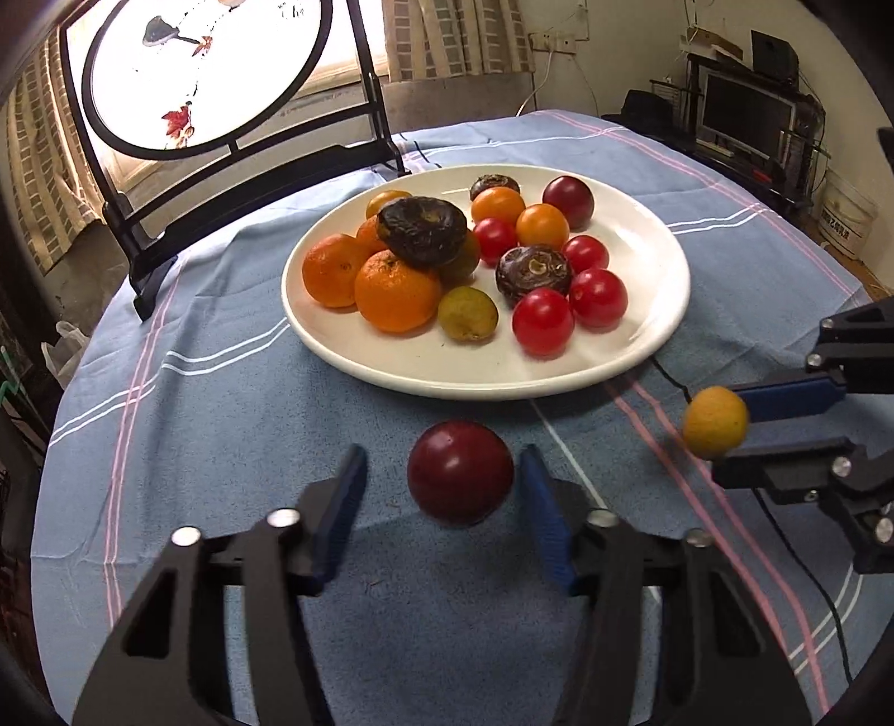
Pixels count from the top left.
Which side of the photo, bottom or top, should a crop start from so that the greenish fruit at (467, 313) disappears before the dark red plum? Top
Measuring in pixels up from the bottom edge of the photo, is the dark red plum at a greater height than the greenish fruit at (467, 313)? No
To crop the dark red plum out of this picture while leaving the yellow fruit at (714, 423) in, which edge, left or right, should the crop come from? Left
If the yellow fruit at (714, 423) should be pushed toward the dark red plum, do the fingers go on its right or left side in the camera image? Right
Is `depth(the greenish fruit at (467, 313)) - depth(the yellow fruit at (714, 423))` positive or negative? Positive
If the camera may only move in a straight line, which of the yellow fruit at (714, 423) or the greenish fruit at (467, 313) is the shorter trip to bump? The yellow fruit
